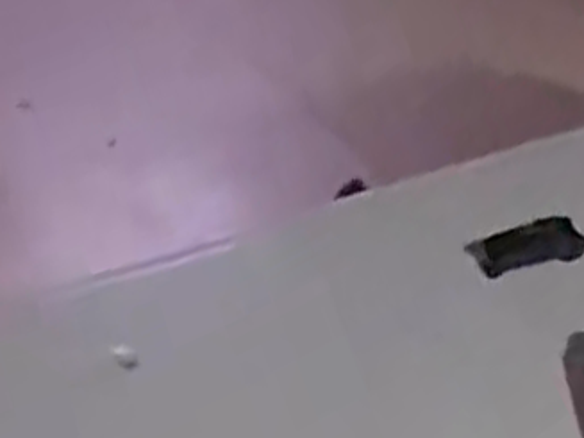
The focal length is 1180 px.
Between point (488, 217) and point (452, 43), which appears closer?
point (488, 217)

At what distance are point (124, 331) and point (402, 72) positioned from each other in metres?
0.244

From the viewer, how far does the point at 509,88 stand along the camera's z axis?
2.351ft

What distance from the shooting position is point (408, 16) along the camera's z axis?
59.9cm

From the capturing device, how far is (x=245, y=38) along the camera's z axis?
555 mm

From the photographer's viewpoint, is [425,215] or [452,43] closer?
[425,215]

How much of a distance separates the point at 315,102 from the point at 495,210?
5.54 inches

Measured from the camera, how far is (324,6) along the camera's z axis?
559mm

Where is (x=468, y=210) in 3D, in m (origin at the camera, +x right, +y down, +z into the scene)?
(0.082, -0.004, 0.549)

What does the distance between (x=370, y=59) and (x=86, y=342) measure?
227 millimetres

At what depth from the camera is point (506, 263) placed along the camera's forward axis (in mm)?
532

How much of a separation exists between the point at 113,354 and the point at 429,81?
0.268 meters

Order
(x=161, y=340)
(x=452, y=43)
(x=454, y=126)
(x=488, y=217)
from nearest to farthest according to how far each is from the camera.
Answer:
(x=161, y=340) < (x=488, y=217) < (x=452, y=43) < (x=454, y=126)

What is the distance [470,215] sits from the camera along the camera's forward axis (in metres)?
0.547

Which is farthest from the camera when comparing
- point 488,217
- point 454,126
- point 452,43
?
point 454,126

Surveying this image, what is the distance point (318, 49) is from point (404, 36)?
2.03 inches

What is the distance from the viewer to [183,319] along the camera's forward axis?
48.7 cm

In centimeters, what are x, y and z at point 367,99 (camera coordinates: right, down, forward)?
(4.2, -6.7, 65.8)

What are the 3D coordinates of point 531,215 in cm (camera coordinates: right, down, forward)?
(11.2, -0.2, 54.9)

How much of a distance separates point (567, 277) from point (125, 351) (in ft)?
0.635

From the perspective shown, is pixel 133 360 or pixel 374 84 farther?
pixel 374 84

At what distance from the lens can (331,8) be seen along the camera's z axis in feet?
1.852

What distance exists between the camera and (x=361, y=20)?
0.588m
